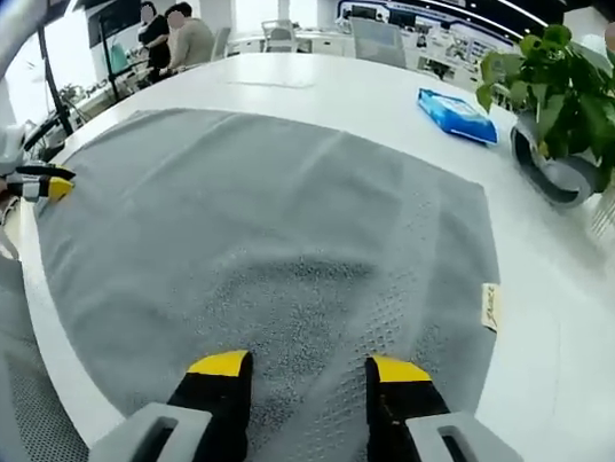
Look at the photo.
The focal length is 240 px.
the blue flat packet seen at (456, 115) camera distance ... 0.30 metres.
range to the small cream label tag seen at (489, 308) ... 0.12 metres.
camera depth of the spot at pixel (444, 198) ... 0.20 metres.
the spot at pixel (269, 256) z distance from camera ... 0.15 metres.
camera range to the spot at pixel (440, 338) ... 0.11 metres.
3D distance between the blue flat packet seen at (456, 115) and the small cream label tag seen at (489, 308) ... 0.32 metres.
